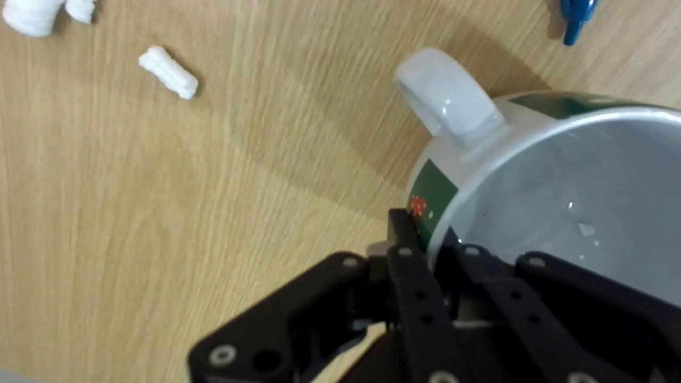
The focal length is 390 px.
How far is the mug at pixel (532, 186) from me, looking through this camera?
About 0.207 meters from the camera.
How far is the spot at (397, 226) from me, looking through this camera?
About 0.151 meters from the camera.
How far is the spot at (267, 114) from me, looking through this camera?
About 0.221 meters from the camera.
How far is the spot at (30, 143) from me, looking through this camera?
About 0.257 meters from the camera.
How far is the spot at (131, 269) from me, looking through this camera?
About 0.311 meters from the camera.
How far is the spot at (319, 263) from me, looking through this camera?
About 0.119 meters from the camera.
